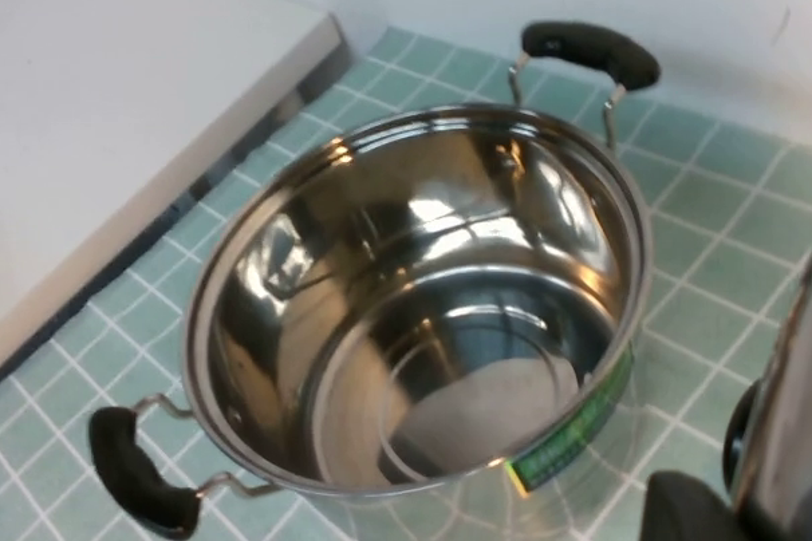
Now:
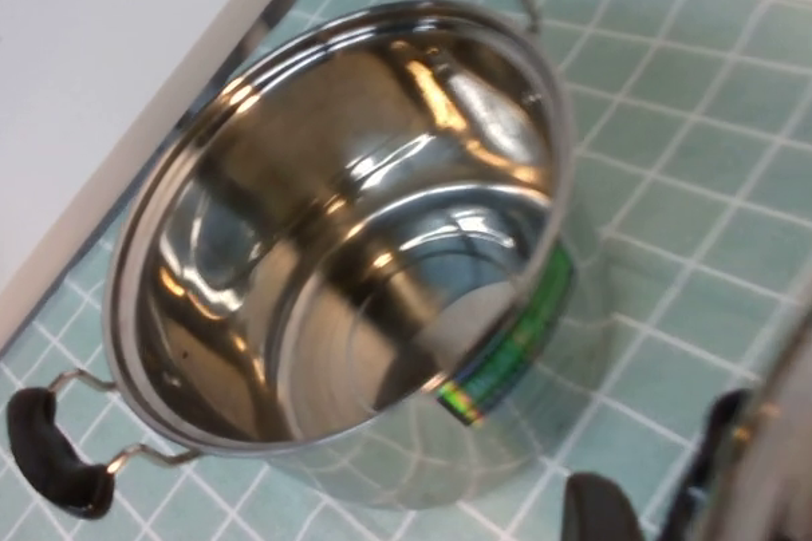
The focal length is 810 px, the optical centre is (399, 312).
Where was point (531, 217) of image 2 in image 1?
[570, 309]
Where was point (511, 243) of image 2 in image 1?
[545, 326]
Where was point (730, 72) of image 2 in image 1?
[755, 203]
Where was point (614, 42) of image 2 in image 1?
[650, 160]
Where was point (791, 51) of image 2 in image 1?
[809, 193]
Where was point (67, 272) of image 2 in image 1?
[89, 296]
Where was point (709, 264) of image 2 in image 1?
[732, 369]
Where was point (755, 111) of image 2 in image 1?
[776, 241]
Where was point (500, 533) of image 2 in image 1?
out of view
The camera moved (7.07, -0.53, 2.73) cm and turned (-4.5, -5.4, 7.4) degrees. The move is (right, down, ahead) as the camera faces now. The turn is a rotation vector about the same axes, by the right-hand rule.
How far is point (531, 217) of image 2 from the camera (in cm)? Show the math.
Match in image 1: (570, 309)
Lens distortion: small
Corrected for the turn = (570, 309) rotated by (4.5, 5.4, -7.4) degrees = (646, 217)
Shift in x = 646 - 531 = 115 px
Pixels from centre = 646 - 399 = 247 px
Depth = (focal length * move right - pixels from centre * move ahead) / shift = (810 * 7.07 - 247 * 2.73) / 115 = (5726.7 - 674.31) / 115 = 5052.39 / 115 = 43.9 cm
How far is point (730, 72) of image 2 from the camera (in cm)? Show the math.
Match in image 1: (755, 203)
Lens distortion: small
Corrected for the turn = (755, 203) rotated by (4.5, 5.4, -7.4) degrees = (834, 77)
Shift in x = 834 - 730 = 104 px
Pixels from centre = 834 - 399 = 435 px
Depth = (focal length * move right - pixels from centre * move ahead) / shift = (810 * 7.07 - 435 * 2.73) / 104 = (5726.7 - 1187.55) / 104 = 4539.15 / 104 = 43.6 cm
